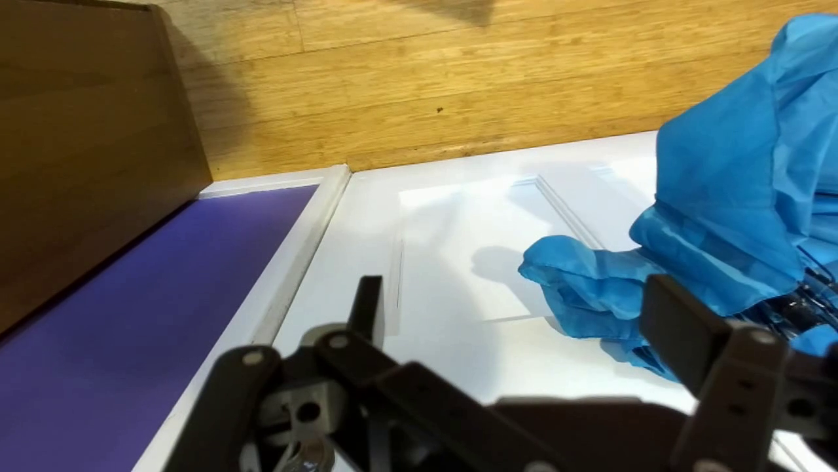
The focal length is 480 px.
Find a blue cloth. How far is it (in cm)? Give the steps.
Location: (731, 220)
Opposite edges: (662, 127), (795, 288)
Apparent size = √((795 − 662)² + (288 − 127)²) = 209 px
Real size ≈ 14.3 cm
Distance = focal length × real size / apparent size = 480 × 14.3 / 209 = 32.8 cm
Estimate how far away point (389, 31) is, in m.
1.126
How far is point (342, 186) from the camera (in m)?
1.119
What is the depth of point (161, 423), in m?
0.431
